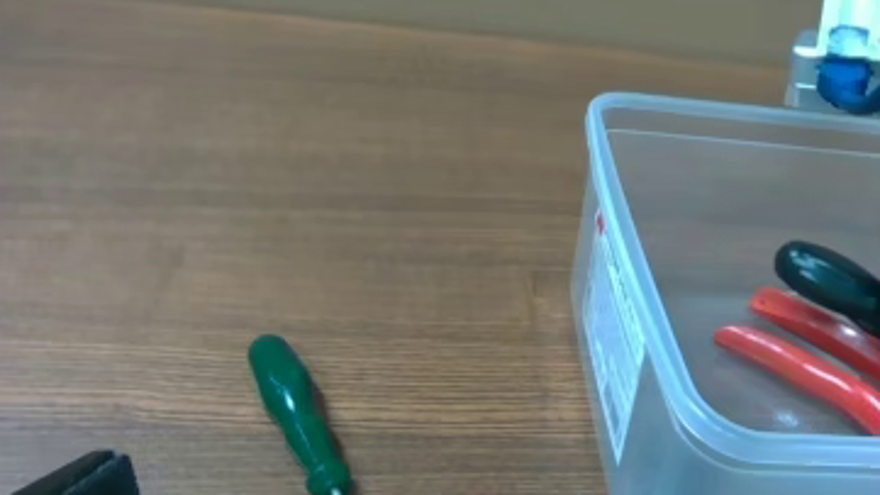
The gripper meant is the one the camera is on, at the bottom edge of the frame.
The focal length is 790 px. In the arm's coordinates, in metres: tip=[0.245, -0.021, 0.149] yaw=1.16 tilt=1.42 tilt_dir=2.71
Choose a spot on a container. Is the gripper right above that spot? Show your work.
Container: at (749, 479)
Going straight down, the gripper lands: below the image
Gap right in the image ≈ 0.075 m
Gap up in the image ≈ 0.072 m
Image right, in the arm's axes = (cos(yaw), sin(yaw)) = (cos(1.16), sin(1.16)) = (0.399, 0.917)
Image up, in the arm's axes = (-sin(yaw), cos(yaw)) = (-0.917, 0.399)
Move = gap right × image right + gap up × image up = 0.075 × (0.399, 0.917) + 0.072 × (-0.917, 0.399) = (-0.036, 0.098) m
New position = tip + move = (0.245, -0.021) + (-0.036, 0.098) = (0.209, 0.077) m
Length of the move = √((-0.036)² + 0.098²) = 0.104 m
Lined up (within 0.02 m)? 0.104 ≥ 0.02, so no
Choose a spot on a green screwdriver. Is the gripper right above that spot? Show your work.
Green screwdriver: at (288, 393)
Going straight down, the gripper lands: below the image
Gap right in the image ≈ -0.061 m
Gap up in the image ≈ 0.138 m
Image right, in the arm's axes = (cos(yaw), sin(yaw)) = (cos(1.16), sin(1.16)) = (0.399, 0.917)
Image up, in the arm's axes = (-sin(yaw), cos(yaw)) = (-0.917, 0.399)
Move = gap right × image right + gap up × image up = -0.061 × (0.399, 0.917) + 0.138 × (-0.917, 0.399) = (-0.151, -0.001) m
New position = tip + move = (0.245, -0.021) + (-0.151, -0.001) = (0.094, -0.022) m
Length of the move = √((-0.151)² + (-0.001)²) = 0.151 m
Lined up (within 0.02 m)? 0.151 ≥ 0.02, so no
